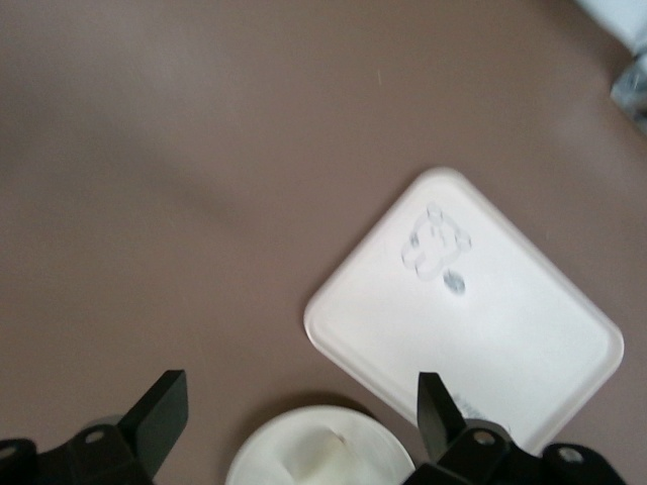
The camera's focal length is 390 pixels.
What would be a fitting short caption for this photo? Robot gripper above white tableware
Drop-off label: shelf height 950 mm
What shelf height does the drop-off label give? The label gives a shelf height of 950 mm.
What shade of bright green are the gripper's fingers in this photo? They're black, not green.
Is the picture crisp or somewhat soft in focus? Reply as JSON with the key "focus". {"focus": "somewhat soft"}
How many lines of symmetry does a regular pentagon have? Five
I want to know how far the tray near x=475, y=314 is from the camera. 40.3 centimeters.
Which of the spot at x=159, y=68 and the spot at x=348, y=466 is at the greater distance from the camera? The spot at x=348, y=466.
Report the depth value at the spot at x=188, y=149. 36.4 centimeters.
